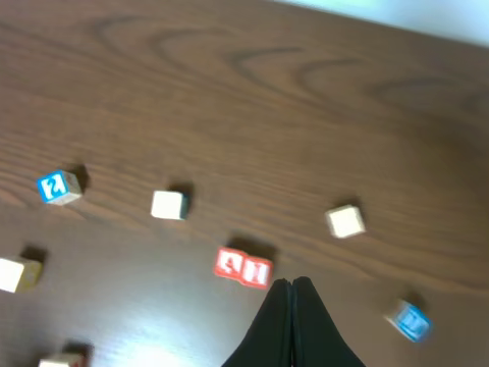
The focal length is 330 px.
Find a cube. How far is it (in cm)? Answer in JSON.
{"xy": [58, 185], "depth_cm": 38.2}
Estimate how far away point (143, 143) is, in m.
0.425
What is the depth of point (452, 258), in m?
0.418
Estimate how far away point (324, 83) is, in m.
0.450
